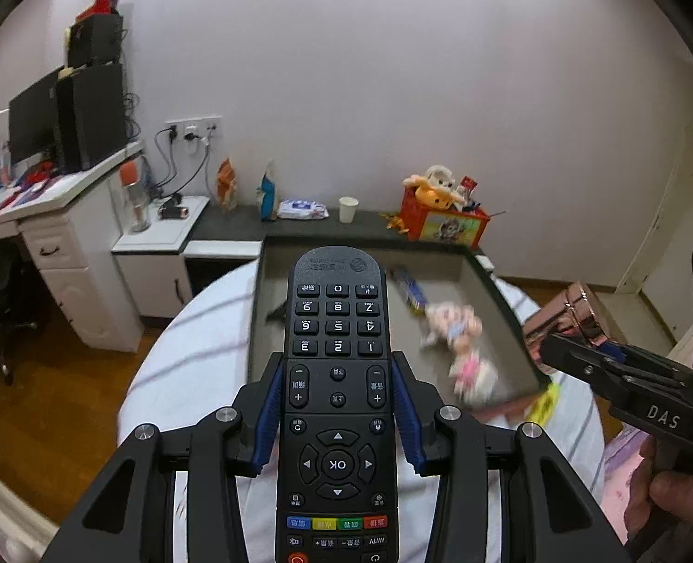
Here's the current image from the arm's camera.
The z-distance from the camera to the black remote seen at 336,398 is 9.7 cm.
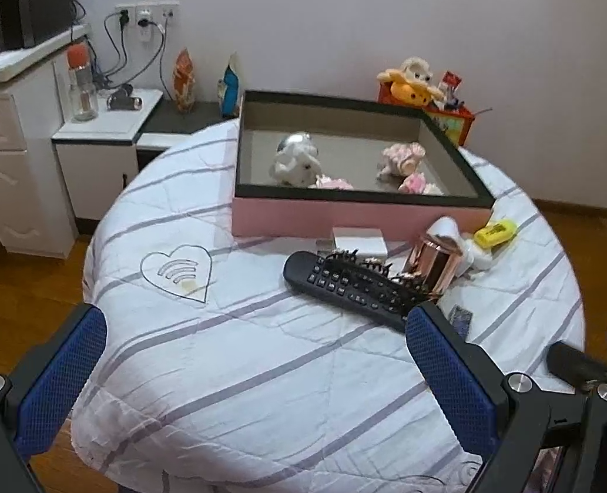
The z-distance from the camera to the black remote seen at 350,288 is 30.5 cm.
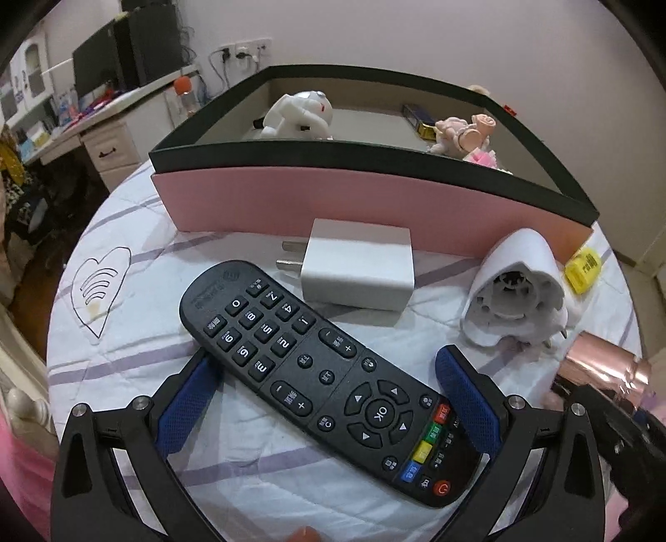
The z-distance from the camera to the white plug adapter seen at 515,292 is 10.3 cm.
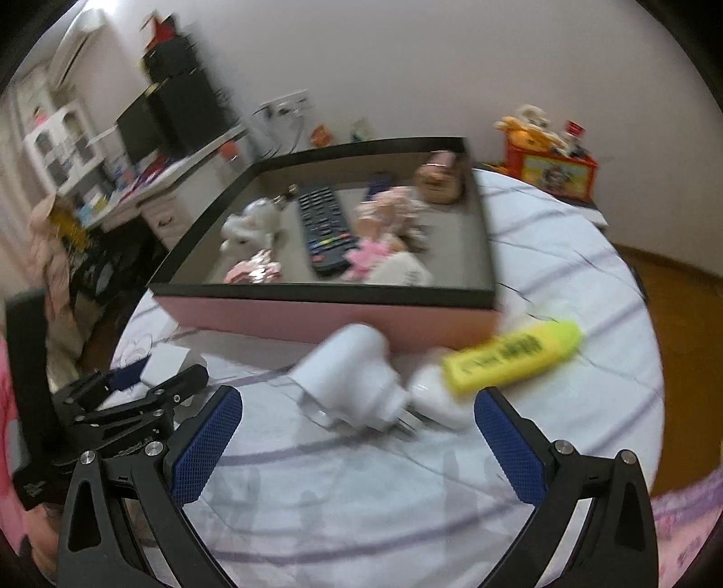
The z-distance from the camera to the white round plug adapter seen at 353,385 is 12.6 cm.
